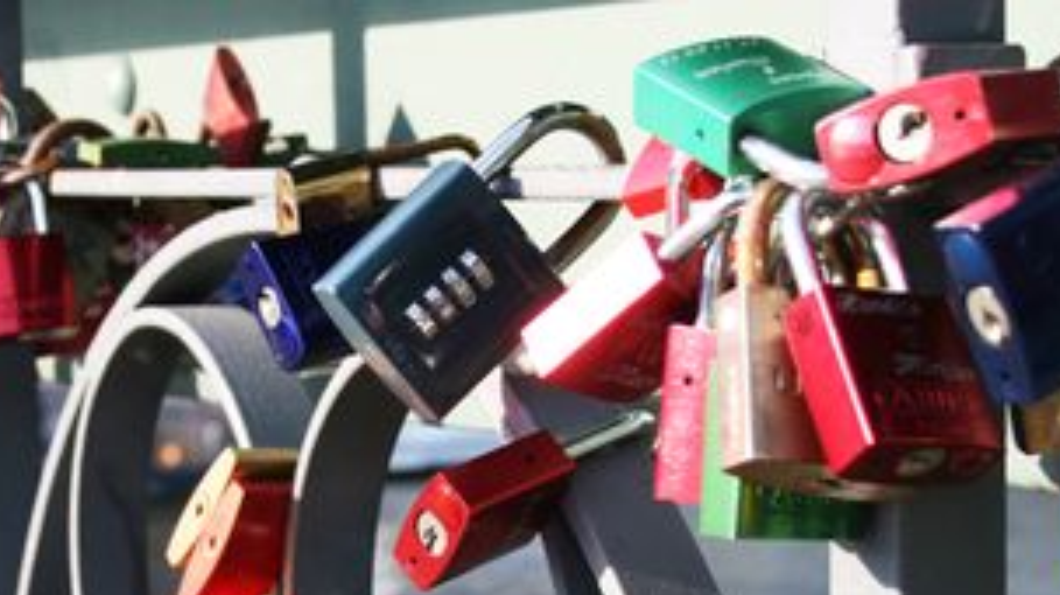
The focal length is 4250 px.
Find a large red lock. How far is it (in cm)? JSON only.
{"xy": [883, 372], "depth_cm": 82.5}
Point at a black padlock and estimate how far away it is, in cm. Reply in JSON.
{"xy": [456, 271], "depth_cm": 97.5}
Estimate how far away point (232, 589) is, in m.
1.203
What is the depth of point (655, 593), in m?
1.006
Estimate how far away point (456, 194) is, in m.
0.972
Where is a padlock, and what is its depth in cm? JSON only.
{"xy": [1054, 257], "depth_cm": 79.7}
